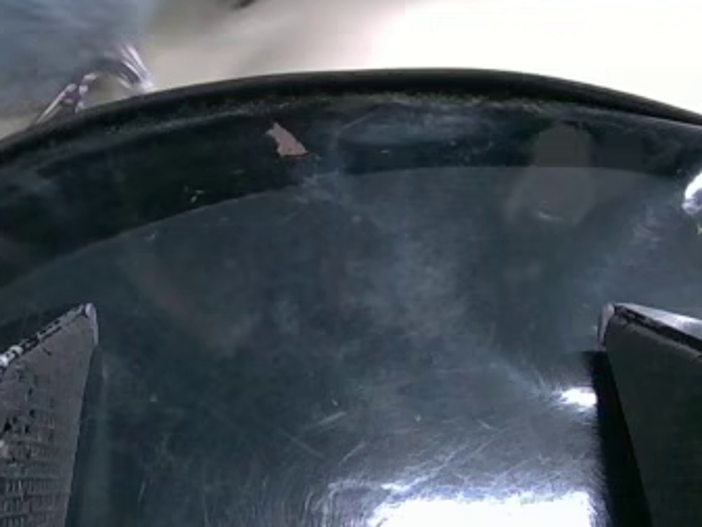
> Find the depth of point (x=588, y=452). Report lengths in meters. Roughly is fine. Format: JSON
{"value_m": 0.10}
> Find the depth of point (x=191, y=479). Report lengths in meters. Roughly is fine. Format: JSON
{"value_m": 0.10}
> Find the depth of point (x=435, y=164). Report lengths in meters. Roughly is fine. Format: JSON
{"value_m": 0.13}
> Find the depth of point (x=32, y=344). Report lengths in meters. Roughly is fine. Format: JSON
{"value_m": 0.09}
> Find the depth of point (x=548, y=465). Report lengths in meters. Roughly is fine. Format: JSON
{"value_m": 0.10}
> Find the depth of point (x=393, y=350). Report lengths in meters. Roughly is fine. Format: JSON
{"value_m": 0.11}
